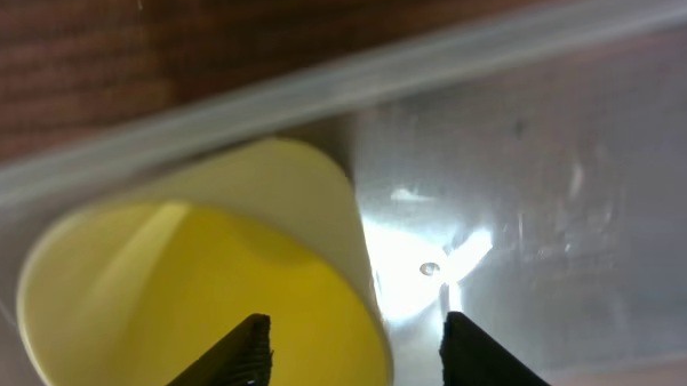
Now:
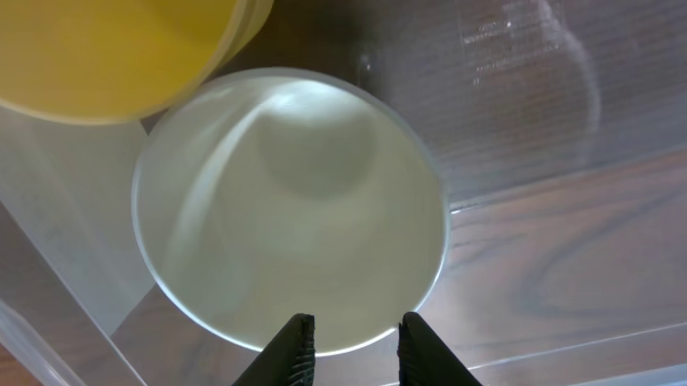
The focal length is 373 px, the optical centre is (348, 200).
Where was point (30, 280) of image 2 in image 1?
out of view
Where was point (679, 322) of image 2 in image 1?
out of view
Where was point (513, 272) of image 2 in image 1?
out of view
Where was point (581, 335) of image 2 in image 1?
out of view
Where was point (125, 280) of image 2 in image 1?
out of view
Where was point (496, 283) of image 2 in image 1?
out of view
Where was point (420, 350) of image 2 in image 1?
on the gripper
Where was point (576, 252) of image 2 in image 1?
out of view
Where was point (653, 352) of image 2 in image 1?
out of view
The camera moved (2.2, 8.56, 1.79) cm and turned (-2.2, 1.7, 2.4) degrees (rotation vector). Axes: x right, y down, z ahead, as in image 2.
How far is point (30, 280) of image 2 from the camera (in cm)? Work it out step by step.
Match in image 1: out of view, so can't triangulate
Depth by eye ≈ 20.1 cm
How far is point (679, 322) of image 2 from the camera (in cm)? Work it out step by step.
Match in image 1: out of view, so can't triangulate
Depth by eye ≈ 21.6 cm
